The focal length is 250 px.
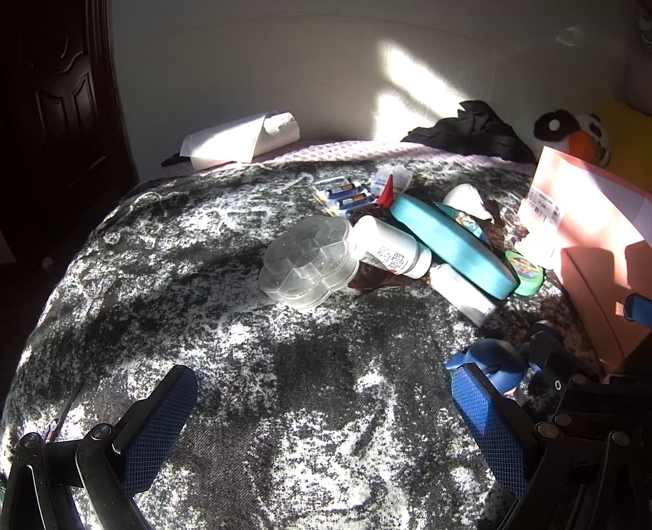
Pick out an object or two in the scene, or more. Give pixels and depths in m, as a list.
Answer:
- wall (408, 78): 0.547 m

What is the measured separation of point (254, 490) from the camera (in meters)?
0.20

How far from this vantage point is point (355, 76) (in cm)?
56.2

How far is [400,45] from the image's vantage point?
497 millimetres

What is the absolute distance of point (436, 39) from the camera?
0.47m

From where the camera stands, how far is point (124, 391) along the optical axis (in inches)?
10.05

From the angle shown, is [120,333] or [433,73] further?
[433,73]

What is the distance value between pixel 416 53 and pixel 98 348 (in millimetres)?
832

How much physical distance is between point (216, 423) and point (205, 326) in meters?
0.13

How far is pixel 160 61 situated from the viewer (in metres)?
0.54

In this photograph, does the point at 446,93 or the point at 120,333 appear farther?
the point at 446,93

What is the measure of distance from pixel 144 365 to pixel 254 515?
0.21m

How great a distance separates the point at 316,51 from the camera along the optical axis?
0.53 meters

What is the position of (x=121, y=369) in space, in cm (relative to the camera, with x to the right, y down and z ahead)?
(-24.9, 11.8, 27.6)

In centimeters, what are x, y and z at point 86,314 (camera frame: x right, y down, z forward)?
(-37.0, 6.5, 33.3)

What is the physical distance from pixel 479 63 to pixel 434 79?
13.4cm

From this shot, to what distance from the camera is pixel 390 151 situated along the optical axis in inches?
26.02

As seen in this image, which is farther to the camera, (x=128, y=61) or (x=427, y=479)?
(x=128, y=61)
